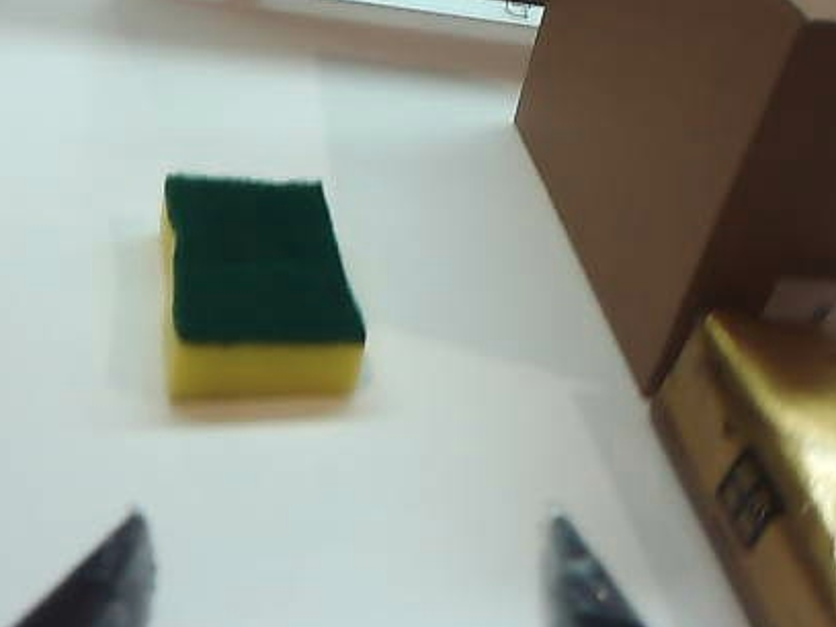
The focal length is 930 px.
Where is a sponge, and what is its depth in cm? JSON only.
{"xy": [263, 320], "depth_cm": 34.0}
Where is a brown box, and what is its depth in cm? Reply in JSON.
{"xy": [755, 99], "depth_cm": 32.9}
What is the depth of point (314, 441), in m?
0.335
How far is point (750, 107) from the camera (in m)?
0.332
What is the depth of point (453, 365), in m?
0.385
